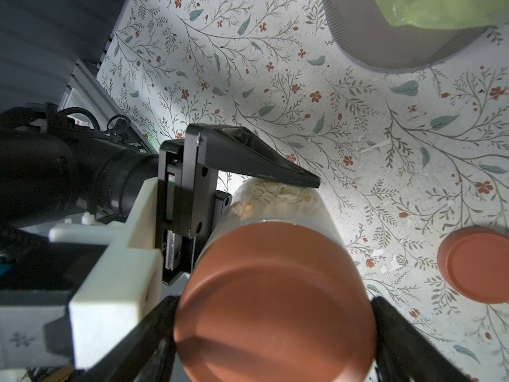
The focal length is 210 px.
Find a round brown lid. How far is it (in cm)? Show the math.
Location: (274, 316)
Edges: (180, 301), (368, 301)
Apparent size = 368 - 180 = 188 px
Physical size ≈ 7.0 cm
Distance from the camera = focal length · physical size / apparent size = 210 · 7.0 / 188 = 7.8 cm
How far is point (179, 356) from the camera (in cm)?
8.3
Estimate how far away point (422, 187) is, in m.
0.289
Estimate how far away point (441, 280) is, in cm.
28.8
